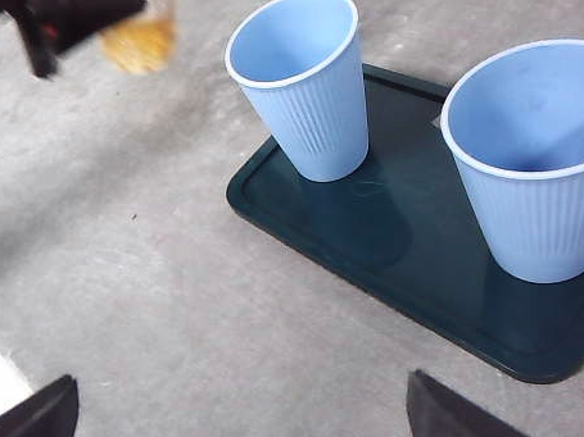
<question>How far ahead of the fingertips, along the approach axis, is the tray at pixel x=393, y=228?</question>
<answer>25.1 centimetres</answer>
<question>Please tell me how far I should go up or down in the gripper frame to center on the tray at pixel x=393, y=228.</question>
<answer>4.9 centimetres down</answer>
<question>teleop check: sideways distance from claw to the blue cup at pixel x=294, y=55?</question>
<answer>3.7 centimetres right</answer>
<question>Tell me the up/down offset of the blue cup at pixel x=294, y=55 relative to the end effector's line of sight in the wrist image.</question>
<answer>5.5 centimetres up</answer>
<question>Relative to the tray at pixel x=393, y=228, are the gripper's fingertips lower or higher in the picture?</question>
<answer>lower</answer>
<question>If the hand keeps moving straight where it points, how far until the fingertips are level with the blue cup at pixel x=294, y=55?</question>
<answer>31.0 centimetres</answer>
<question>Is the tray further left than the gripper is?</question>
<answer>no</answer>
